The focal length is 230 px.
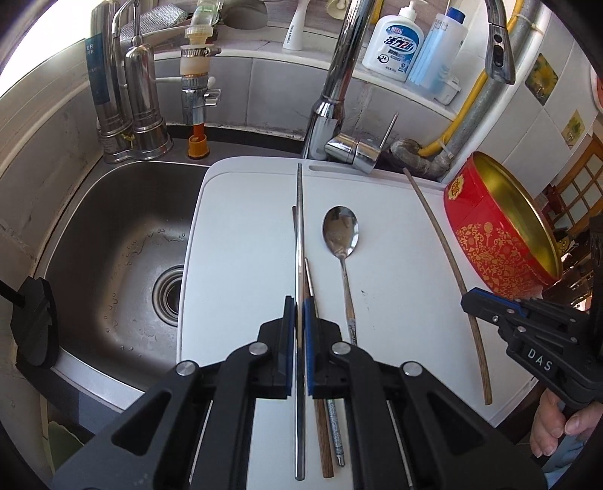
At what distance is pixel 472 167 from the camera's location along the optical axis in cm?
24.0

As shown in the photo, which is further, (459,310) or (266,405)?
(459,310)

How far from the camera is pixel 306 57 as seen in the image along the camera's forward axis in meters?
0.280

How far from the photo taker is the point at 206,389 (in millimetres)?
65

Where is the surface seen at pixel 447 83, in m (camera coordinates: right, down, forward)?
(0.286, -0.315, 0.289)

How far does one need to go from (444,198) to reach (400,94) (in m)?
0.193

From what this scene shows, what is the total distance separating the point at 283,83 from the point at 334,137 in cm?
15.1

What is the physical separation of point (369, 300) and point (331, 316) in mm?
40

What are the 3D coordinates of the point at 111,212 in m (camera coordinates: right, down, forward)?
(-0.331, -0.062, 0.305)

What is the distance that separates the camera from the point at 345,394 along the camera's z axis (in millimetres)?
65

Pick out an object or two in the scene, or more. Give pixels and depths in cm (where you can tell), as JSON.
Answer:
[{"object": "metal chopstick", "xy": [300, 234]}, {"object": "white board", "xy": [241, 234], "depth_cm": 21.0}]

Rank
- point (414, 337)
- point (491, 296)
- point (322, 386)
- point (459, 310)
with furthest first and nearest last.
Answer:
point (459, 310) > point (414, 337) > point (491, 296) > point (322, 386)

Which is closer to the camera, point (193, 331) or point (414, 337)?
point (193, 331)

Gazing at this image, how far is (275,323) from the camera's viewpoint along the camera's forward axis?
9.6cm

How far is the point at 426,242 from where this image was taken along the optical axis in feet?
0.828

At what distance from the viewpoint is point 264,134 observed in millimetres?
390

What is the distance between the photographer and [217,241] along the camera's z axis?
0.661ft

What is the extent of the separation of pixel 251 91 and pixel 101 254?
1.291ft
